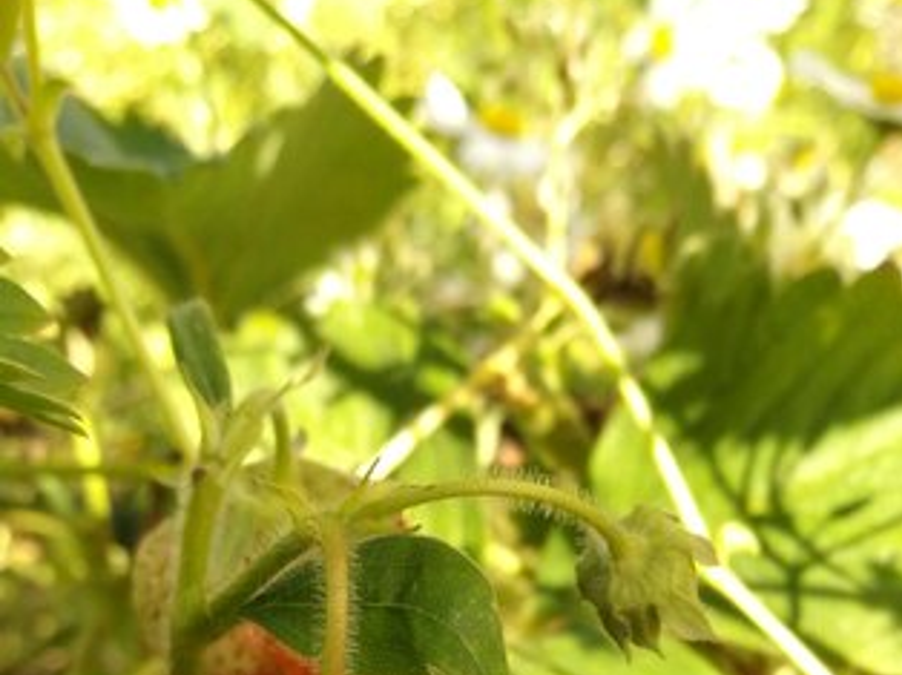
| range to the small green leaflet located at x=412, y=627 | 224 mm |
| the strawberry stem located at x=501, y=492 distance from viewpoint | 216 mm |
